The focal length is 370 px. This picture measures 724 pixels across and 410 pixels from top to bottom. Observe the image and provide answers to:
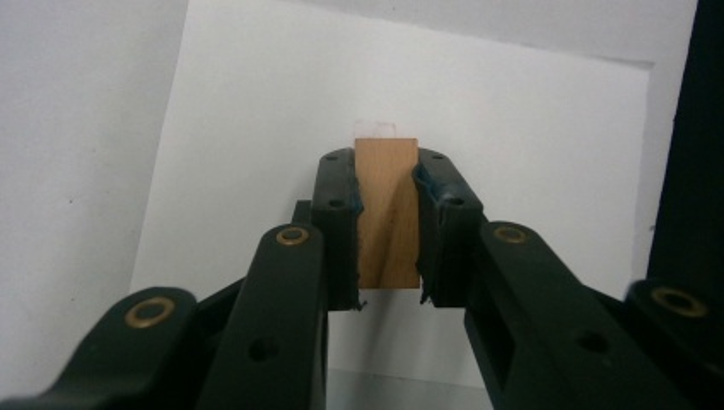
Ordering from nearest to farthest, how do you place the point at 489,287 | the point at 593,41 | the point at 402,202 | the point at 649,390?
the point at 649,390
the point at 489,287
the point at 402,202
the point at 593,41

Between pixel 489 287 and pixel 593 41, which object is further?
pixel 593 41

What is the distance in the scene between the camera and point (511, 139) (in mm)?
113

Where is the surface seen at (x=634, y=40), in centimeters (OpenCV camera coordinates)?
(8.9, -5.3, 11.9)

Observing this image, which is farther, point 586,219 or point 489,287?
point 586,219

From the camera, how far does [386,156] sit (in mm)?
97

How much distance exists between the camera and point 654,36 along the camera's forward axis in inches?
4.69

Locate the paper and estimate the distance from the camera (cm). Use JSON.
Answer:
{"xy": [528, 135], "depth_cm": 11.4}

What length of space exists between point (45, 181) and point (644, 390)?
14.0 centimetres

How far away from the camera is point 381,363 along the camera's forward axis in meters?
0.106

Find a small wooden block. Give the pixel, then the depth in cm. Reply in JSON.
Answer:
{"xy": [388, 210], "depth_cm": 9.7}

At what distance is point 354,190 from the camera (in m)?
0.087

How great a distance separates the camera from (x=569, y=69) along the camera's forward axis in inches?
4.58

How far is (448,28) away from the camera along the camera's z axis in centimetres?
11.4

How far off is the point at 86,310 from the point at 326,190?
0.077m

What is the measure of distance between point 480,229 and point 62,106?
119 millimetres

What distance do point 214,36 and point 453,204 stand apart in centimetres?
8.5

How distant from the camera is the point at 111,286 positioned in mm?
102

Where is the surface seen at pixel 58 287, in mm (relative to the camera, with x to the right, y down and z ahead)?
(-83, 23, 101)
